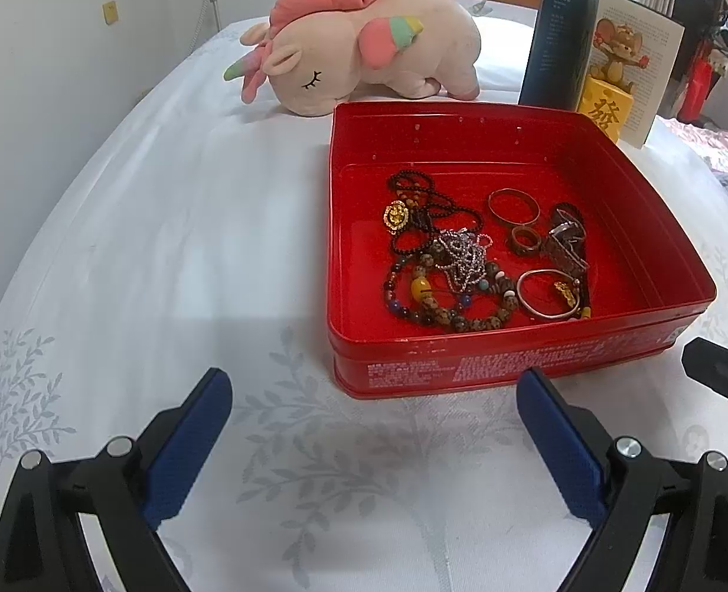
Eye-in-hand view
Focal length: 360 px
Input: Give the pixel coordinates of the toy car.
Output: There isn't a toy car in this view.
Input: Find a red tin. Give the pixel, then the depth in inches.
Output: column 491, row 366, 7 inches
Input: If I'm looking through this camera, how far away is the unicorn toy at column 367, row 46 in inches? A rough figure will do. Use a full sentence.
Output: The picture puts the unicorn toy at column 367, row 46 at a depth of 12 inches.
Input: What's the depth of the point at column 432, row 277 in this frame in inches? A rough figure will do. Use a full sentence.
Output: The estimated depth of the point at column 432, row 277 from the camera is 10 inches.
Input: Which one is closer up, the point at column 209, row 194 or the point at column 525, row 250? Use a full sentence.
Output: Between the point at column 209, row 194 and the point at column 525, row 250, the one that comes first in depth is the point at column 525, row 250.
